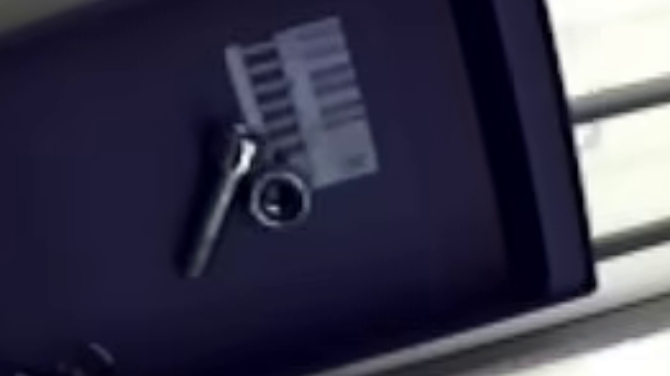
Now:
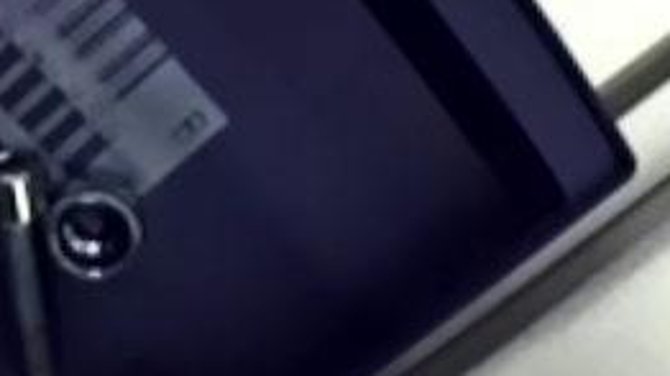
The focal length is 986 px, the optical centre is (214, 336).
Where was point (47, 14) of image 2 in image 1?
[310, 60]
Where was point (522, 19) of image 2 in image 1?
[569, 182]
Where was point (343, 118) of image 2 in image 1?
[441, 195]
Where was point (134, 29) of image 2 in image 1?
[353, 93]
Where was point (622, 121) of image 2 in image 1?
[599, 263]
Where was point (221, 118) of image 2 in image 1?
[375, 166]
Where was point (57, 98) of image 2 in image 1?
[289, 111]
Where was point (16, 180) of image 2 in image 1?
[249, 146]
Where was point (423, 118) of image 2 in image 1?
[483, 214]
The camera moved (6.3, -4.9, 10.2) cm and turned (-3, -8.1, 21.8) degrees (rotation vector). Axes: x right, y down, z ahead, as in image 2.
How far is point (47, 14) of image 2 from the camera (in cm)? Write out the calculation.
Same point in image 1: (310, 60)
Lens distortion: too large to triangulate
Depth by eye ≈ 17.4 cm
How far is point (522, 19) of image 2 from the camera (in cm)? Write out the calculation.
Same point in image 1: (569, 182)
Lens distortion: too large to triangulate
Depth by eye ≈ 15.8 cm
